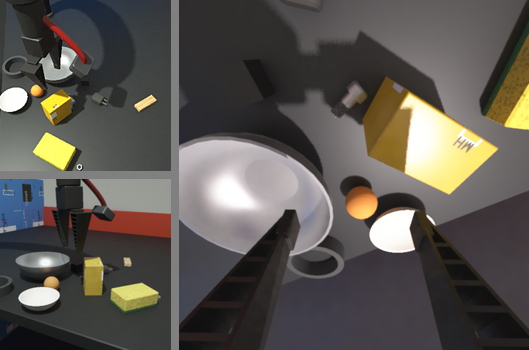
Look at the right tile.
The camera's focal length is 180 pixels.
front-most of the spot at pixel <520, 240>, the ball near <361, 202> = The ball near <361, 202>
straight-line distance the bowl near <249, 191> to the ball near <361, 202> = 15 centimetres
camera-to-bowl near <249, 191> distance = 23 centimetres
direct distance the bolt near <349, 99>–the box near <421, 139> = 8 centimetres
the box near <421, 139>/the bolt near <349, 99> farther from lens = The bolt
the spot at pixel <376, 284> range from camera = 56 centimetres
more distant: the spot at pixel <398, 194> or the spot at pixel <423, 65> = The spot at pixel <398, 194>
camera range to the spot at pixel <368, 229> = 28 centimetres
